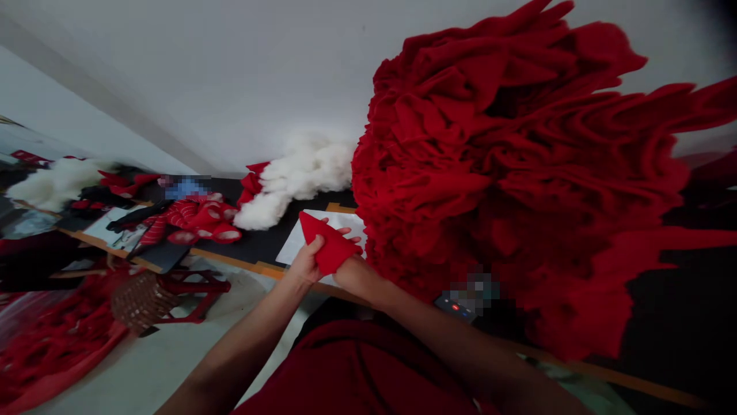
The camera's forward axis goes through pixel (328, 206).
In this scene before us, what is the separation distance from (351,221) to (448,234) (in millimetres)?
319

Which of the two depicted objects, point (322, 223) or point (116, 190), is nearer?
point (322, 223)

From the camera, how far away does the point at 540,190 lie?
208mm

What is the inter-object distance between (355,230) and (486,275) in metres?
0.341

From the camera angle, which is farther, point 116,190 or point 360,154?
point 116,190

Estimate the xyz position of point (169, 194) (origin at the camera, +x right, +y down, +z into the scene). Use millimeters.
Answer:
(-838, -83, 956)

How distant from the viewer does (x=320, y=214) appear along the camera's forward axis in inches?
24.98

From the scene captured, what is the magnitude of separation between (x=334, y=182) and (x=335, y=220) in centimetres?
17.8

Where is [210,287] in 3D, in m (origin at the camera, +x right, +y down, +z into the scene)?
(-0.906, 0.832, 1.387)

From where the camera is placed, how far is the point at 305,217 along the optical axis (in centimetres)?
35.6

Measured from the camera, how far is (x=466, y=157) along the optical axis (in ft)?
0.838

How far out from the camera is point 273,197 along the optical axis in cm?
64.5

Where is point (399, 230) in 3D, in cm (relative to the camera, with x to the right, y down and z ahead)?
(12.9, 5.8, 32.9)

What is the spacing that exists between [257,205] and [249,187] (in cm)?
18.9

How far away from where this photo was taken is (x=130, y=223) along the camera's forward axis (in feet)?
2.846

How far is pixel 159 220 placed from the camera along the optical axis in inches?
30.53

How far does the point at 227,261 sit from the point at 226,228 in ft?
0.519

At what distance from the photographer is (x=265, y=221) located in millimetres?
636

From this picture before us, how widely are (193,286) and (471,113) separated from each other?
1952mm

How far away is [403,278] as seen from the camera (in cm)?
40.2
